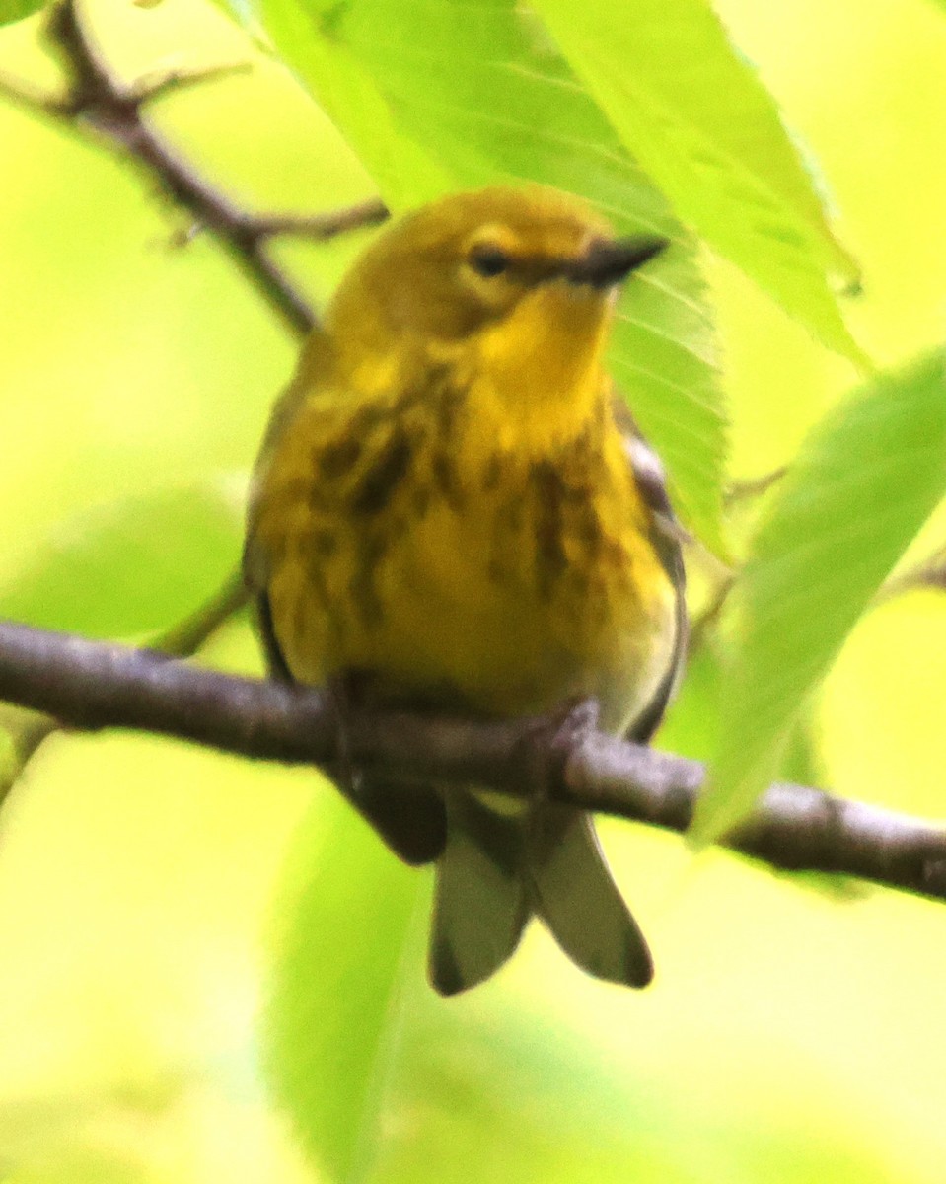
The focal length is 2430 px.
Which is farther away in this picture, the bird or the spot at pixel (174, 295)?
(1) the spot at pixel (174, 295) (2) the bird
1
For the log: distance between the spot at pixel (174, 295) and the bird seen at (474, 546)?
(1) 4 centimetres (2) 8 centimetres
2
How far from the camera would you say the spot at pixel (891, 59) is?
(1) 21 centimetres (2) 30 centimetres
2
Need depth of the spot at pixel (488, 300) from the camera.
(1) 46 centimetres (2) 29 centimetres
2
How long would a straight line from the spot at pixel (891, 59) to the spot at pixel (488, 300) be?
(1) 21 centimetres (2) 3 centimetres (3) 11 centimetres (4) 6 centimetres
4
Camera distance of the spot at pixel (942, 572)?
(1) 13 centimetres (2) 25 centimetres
2
